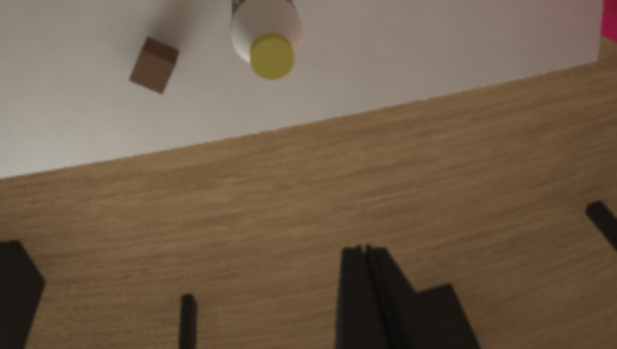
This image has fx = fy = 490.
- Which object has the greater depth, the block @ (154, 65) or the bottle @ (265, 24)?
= block
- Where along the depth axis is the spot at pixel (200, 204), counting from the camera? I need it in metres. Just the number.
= 1.693
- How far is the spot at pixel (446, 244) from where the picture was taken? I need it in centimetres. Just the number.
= 201.0
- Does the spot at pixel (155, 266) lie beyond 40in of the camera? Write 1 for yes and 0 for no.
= 1
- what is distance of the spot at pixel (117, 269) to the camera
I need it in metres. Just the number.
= 1.840
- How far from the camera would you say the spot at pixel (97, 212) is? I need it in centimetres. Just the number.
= 165.9
